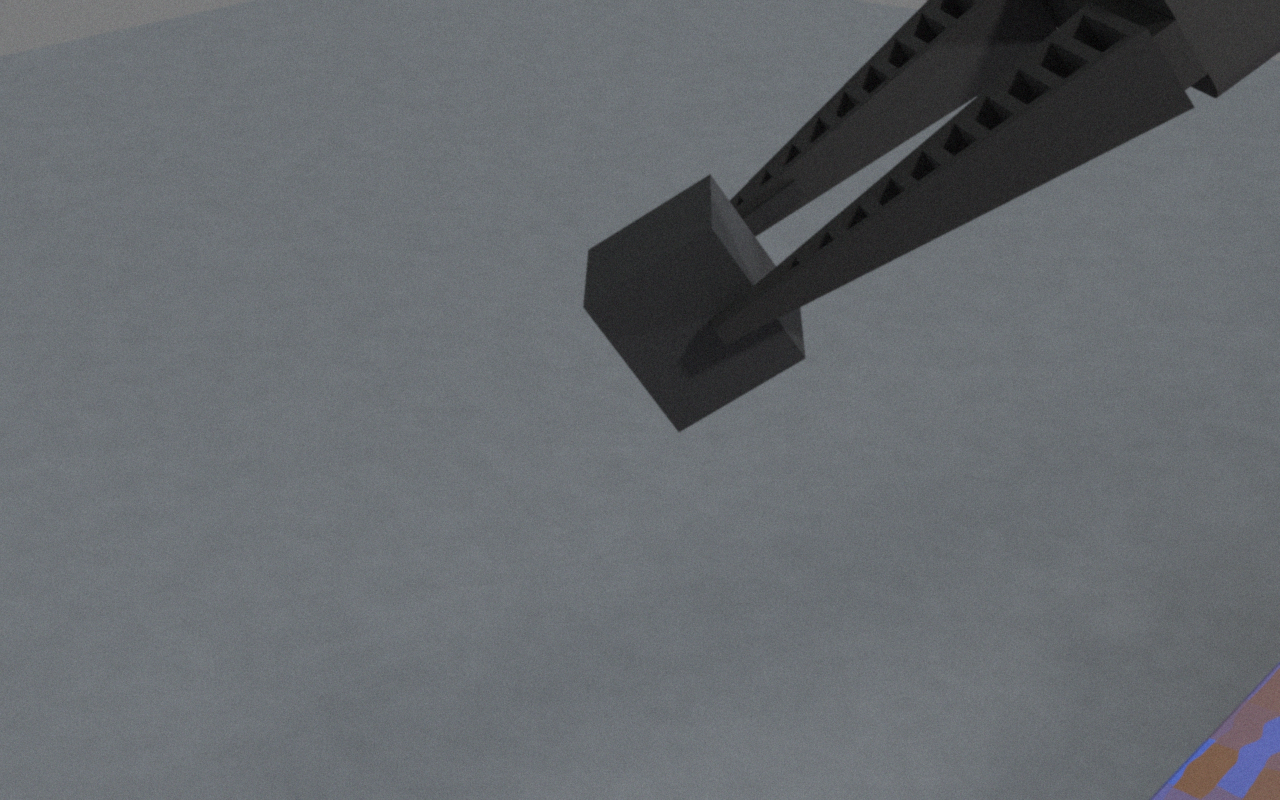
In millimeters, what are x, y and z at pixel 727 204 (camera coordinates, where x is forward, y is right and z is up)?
(451, 18, 39)

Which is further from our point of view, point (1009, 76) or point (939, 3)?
point (939, 3)

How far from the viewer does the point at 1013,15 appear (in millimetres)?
462

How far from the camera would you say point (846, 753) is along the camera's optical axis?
8.131 feet

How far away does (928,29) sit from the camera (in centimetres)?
48.0

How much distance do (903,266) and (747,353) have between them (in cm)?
370.7

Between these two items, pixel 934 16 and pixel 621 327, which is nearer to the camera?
pixel 621 327

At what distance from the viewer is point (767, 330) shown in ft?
1.43

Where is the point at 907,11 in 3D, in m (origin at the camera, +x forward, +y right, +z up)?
(6.270, 0.749, 1.088)

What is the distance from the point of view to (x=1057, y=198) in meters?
4.54

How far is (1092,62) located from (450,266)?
146.05 inches

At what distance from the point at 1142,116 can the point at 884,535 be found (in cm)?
262.9

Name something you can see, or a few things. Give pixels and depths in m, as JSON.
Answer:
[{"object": "block", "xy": [677, 298], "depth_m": 0.434}]

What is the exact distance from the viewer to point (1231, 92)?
17.736 ft

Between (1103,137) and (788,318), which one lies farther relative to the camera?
(788,318)

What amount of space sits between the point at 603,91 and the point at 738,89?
0.33 m

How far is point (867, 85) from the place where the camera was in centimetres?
47.7

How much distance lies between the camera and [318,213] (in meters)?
4.39
